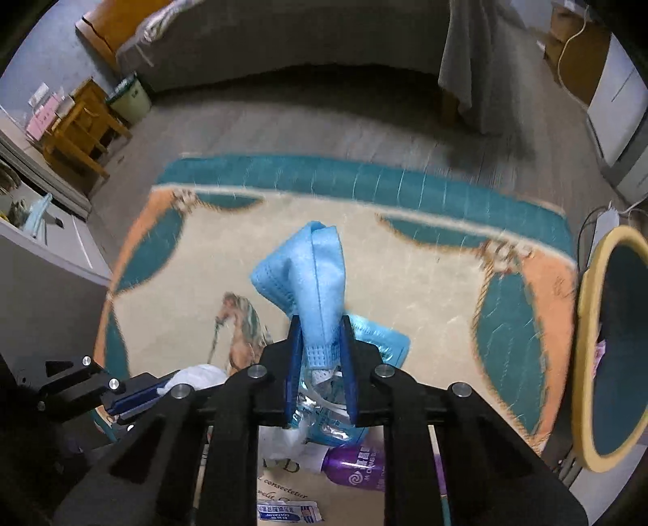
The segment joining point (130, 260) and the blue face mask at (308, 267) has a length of 279 mm.
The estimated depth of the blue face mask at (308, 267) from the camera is 112 mm.
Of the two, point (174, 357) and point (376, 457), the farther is point (174, 357).
